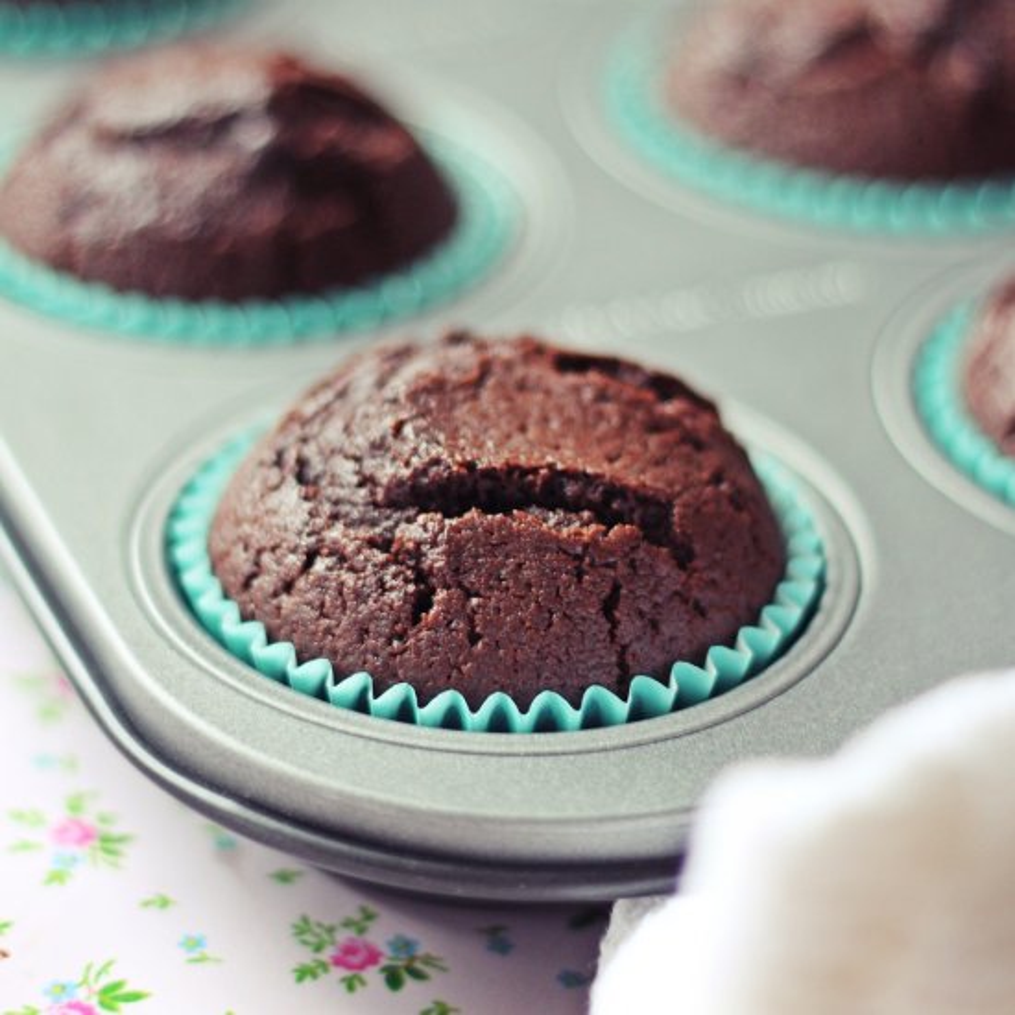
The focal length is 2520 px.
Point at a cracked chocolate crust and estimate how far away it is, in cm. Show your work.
Pixel: (497, 523)
Edge pixels: (220, 517), (779, 534)
Apparent span = √((779 − 220)² + (534 − 517)²) = 559 px
Actual span ≈ 6.0 cm
Distance from the camera = focal length × actual span ÷ apparent span = 2520 × 6.0 ÷ 559 = 27.0 cm
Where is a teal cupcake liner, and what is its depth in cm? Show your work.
Pixel: (499, 705)
Edge pixels: (189, 606), (792, 639)
Apparent span = √((792 − 189)² + (639 − 606)²) = 604 px
Actual span ≈ 6.4 cm
Distance from the camera = focal length × actual span ÷ apparent span = 2520 × 6.4 ÷ 604 = 26.7 cm
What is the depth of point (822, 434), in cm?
30.6
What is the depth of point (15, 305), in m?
0.333
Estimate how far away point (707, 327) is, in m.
0.331
